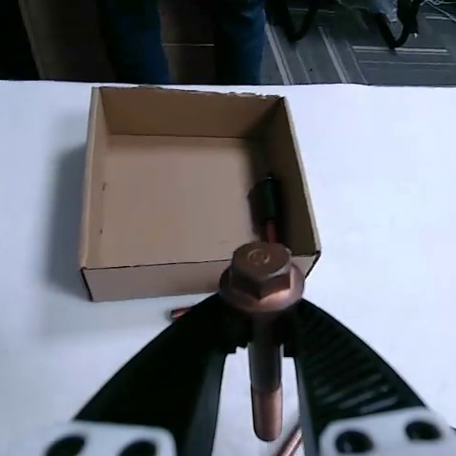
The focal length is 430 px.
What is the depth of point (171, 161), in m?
0.365
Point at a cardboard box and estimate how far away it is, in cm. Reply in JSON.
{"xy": [178, 157], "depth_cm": 37.0}
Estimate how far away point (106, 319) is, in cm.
28.7
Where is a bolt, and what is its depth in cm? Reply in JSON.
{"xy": [259, 271], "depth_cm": 11.0}
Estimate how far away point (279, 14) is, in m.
1.683
